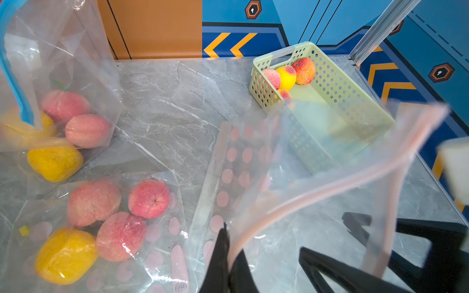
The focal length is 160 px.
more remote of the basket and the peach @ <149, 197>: The basket
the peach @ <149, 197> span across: 5.8 cm
